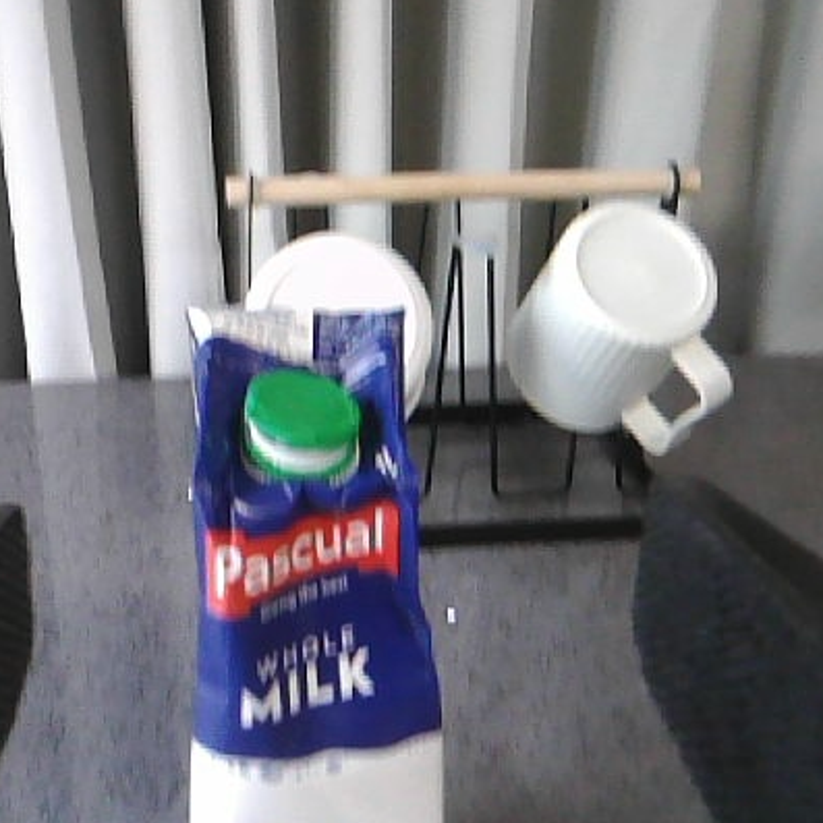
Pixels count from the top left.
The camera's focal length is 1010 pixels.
**Question:** Grasp planning: width of the cup at <614, 311>?
**Answer:** 100 mm

